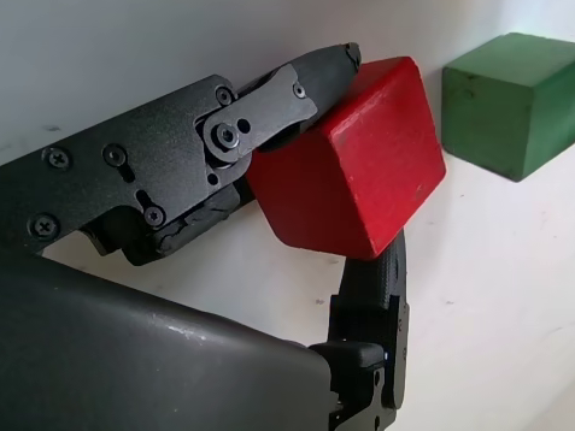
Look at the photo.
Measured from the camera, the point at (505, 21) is 0.238 m away.
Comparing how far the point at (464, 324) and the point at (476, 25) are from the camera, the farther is the point at (464, 324).
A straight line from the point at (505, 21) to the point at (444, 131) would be 0.061 m long.
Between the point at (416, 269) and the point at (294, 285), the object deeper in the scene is the point at (416, 269).
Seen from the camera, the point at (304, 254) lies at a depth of 0.226 m.
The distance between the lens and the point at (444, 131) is 0.248 m.
